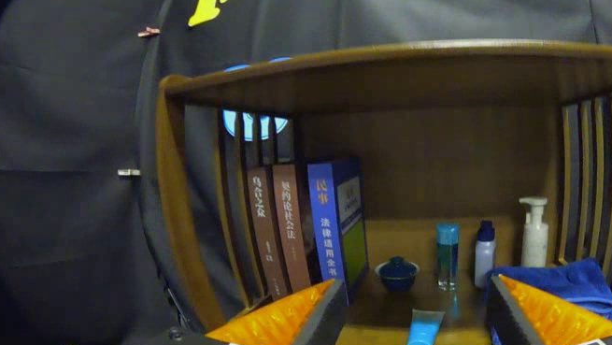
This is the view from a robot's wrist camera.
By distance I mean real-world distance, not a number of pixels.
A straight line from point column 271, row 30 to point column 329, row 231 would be 0.990 metres long.
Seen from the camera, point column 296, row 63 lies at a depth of 0.264 metres.
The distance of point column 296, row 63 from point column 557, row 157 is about 0.490 metres.
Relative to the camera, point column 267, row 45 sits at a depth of 1.090 metres.
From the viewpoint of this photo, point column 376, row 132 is 0.562 metres away.
